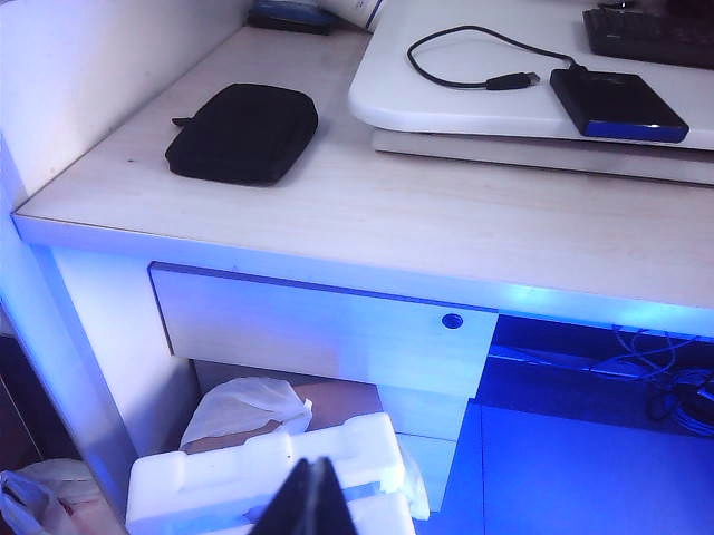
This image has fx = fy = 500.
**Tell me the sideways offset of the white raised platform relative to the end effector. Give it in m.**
Right: 0.092 metres.

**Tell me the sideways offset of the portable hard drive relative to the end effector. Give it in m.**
Right: 0.208 metres.

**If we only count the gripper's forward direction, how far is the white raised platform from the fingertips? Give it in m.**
Roughly 0.376 metres.

